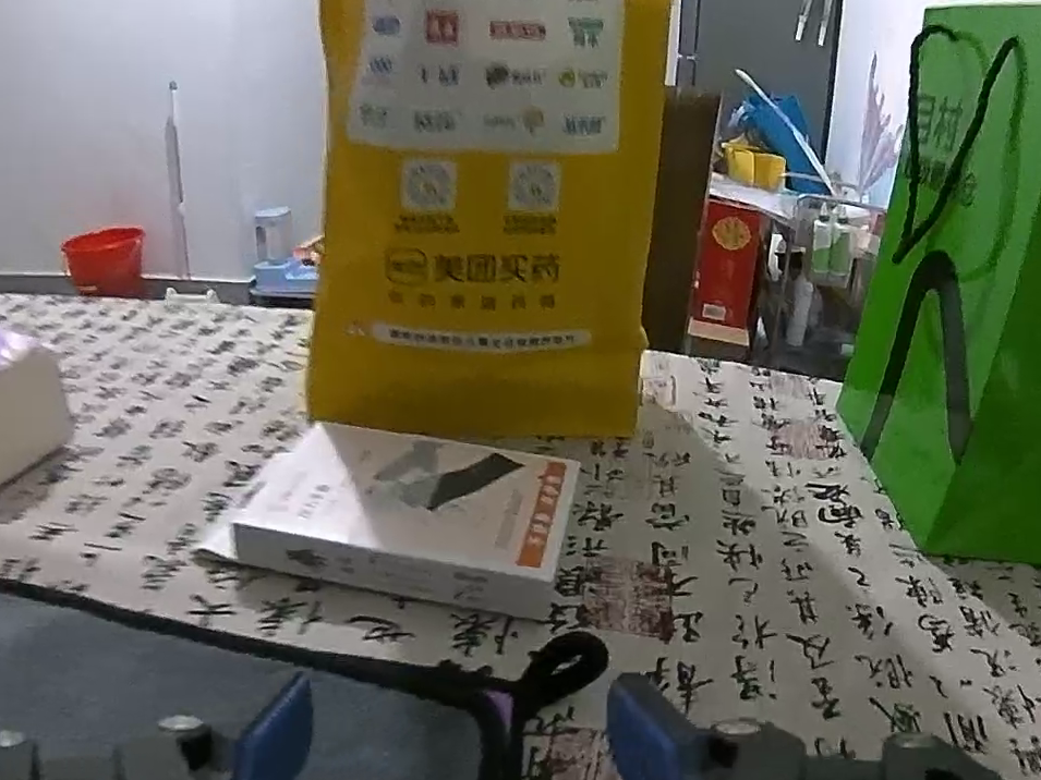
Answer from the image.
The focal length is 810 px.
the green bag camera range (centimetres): 26
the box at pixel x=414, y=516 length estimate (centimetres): 13
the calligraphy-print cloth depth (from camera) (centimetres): 34
